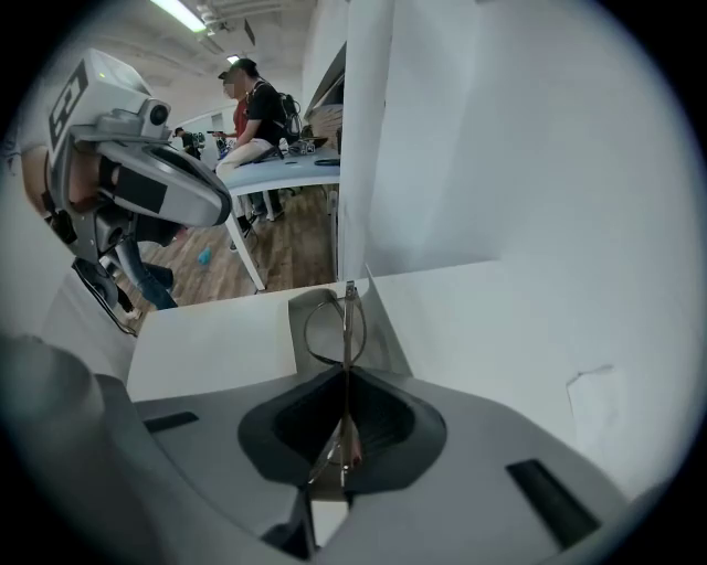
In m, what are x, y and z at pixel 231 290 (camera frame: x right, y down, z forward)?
(-0.974, 0.061, 1.170)

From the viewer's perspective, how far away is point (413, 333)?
0.166m

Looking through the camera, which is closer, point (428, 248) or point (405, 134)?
point (405, 134)

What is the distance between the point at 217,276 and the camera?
125.8 cm

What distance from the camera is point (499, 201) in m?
0.238

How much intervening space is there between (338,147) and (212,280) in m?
1.498

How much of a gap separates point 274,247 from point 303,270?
44.8 centimetres

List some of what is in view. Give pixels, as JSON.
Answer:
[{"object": "grey case", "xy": [383, 330]}]

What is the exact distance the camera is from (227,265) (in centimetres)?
134.8

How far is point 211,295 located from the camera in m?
1.132

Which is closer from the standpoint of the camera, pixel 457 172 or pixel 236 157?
pixel 457 172

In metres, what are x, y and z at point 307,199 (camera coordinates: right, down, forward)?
(-0.640, -1.196, 2.185)

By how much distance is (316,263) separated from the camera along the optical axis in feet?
4.476

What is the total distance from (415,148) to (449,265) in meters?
0.297

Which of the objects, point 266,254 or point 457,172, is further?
point 266,254

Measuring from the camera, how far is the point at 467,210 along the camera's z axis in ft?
1.039

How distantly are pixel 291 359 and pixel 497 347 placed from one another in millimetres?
232

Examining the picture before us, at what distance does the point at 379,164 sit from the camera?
0.311 metres
